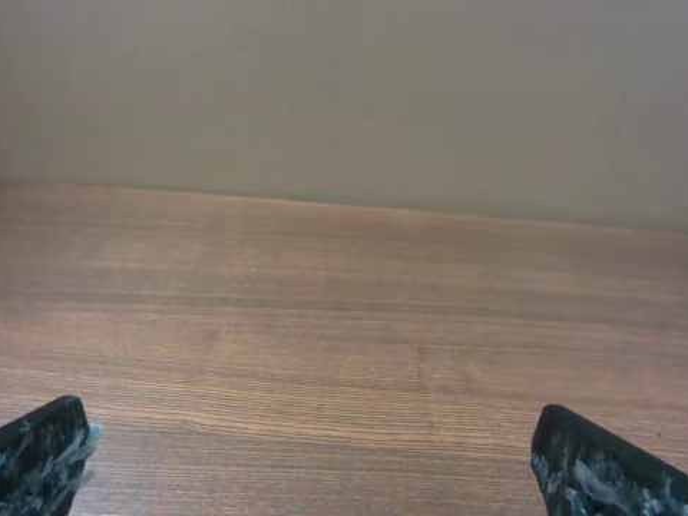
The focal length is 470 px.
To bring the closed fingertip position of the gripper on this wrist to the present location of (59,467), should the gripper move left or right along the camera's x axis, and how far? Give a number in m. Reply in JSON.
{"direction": "left", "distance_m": 0.046}

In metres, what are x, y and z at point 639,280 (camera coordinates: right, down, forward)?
(0.323, 0.024, 0.524)

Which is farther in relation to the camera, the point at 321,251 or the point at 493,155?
the point at 493,155

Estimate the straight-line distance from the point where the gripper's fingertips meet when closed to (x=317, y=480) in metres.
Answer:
0.202

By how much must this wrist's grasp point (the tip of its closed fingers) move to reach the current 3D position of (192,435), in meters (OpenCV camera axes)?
(-0.090, 0.079, 0.194)

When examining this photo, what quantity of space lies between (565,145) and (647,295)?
0.705 ft

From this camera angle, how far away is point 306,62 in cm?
54.9

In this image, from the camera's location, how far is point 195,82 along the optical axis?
1.827ft

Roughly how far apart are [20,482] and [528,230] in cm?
61.4

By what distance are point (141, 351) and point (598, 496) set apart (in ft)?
1.108

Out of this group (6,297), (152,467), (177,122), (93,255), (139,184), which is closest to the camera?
(152,467)

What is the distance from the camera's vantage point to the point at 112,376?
0.324 meters

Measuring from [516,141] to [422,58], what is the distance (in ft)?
0.532

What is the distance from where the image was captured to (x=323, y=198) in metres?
0.636

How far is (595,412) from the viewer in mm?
345

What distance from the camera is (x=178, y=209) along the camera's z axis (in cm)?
56.7

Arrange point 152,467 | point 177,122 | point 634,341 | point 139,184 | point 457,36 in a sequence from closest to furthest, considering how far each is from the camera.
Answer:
1. point 152,467
2. point 634,341
3. point 457,36
4. point 177,122
5. point 139,184

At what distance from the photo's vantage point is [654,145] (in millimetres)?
606

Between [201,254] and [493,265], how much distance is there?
317 mm

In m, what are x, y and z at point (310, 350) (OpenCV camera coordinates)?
(-0.027, 0.074, 0.371)

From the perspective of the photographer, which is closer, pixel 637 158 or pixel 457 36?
pixel 457 36

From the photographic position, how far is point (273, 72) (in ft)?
1.818

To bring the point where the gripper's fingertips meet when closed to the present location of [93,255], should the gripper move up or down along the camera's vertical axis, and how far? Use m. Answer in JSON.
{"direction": "up", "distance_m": 0.036}

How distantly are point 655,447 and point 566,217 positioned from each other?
1.291 ft

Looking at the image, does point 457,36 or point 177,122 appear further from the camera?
point 177,122

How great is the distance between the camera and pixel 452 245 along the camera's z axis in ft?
1.815

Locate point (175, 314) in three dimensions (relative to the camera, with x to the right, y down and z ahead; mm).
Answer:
(-145, 49, 392)
